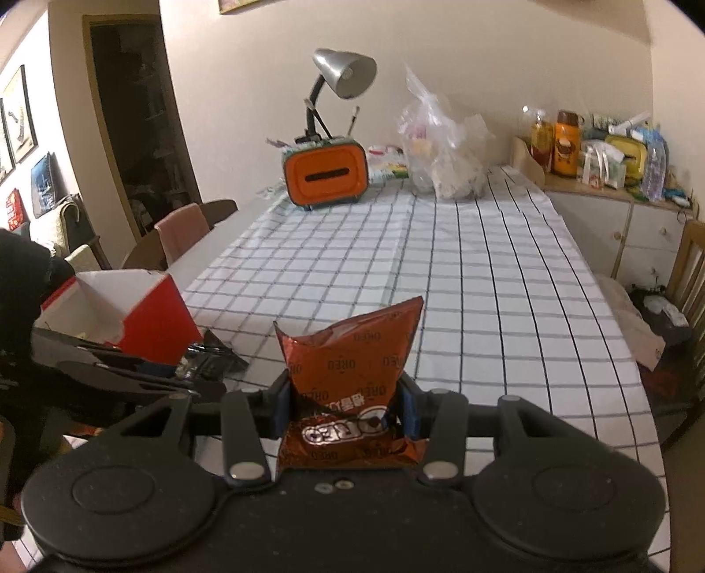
Q1. Tell which is farther away: the Oreo bag near (348, 366) or the spot at (151, 396).
A1. The spot at (151, 396)

Q2. how much farther is the spot at (161, 135) compared to the spot at (451, 224)
A2. 190.1 centimetres

Q3. I need to know which is nearer the camera, the spot at (85, 206) or the spot at (562, 377).
A3. The spot at (562, 377)

Q4. How distant is the spot at (161, 135) from the spot at (585, 210)?
A4. 330.1 centimetres

Q5. How far is the spot at (614, 432) from where the picture was taken?
A5. 21.4 centimetres

Q6. Estimate the real-world distance between the Oreo bag near (348, 366) and the spot at (614, 432).
A6. 29.1 centimetres

Q7. depth of the spot at (585, 210)
A7. 66.0 centimetres

